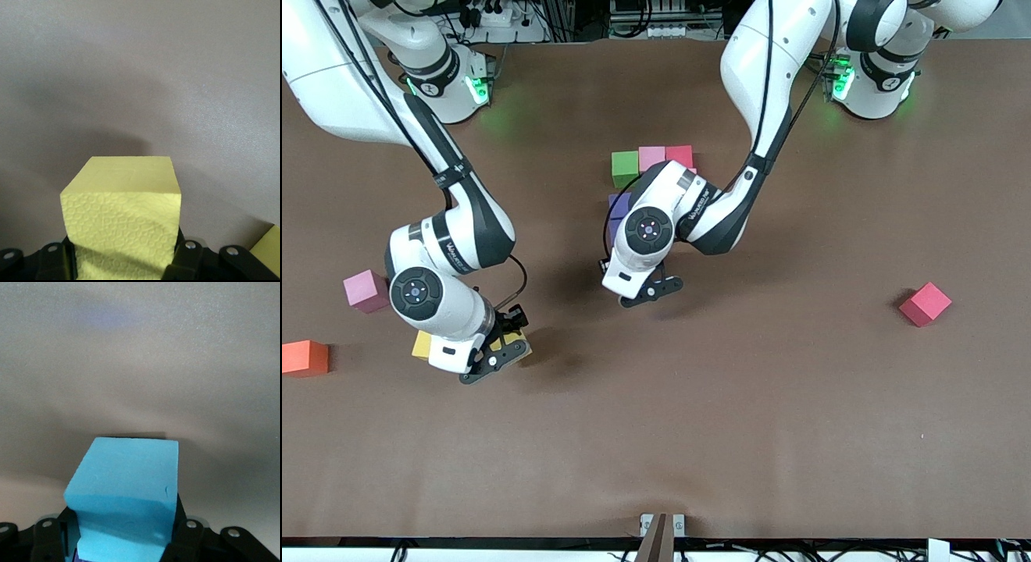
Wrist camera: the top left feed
Prompt: Camera-to-yellow block at x=121, y=216 range, in inches? Just the number.
Response: 4.4

Prompt: In the actual world, pixel x=168, y=191 is how far from pixel x=37, y=115, in inches? Just the number.
Response: 6.2

Prompt: How far does the camera sit from pixel x=141, y=70, in inches? Just the number.
Response: 7.9

Prompt: How far is pixel x=74, y=66 from where the picture was taken, in inches? Just the number.
Response: 8.0

